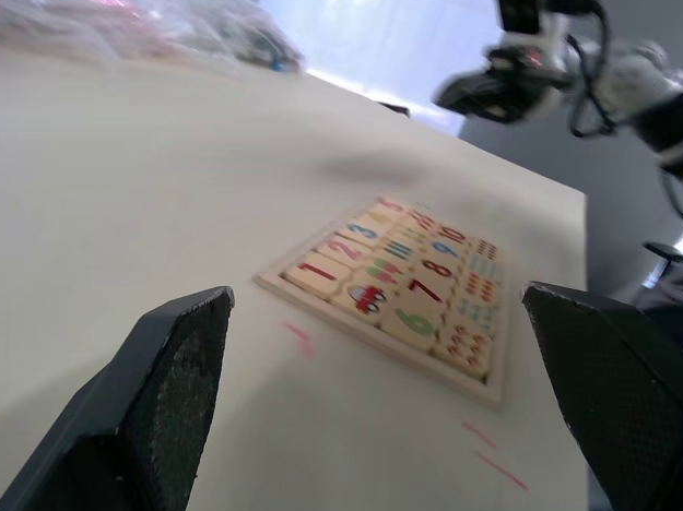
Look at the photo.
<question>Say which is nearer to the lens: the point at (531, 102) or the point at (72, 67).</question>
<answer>The point at (531, 102)</answer>
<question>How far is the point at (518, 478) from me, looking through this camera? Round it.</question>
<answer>7 in</answer>
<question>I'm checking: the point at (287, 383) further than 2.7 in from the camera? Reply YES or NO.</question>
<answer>YES</answer>
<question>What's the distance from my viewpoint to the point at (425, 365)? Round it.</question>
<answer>8 in</answer>
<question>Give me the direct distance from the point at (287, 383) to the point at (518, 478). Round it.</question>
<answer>4 in</answer>
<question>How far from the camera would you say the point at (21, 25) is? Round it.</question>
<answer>16 in</answer>
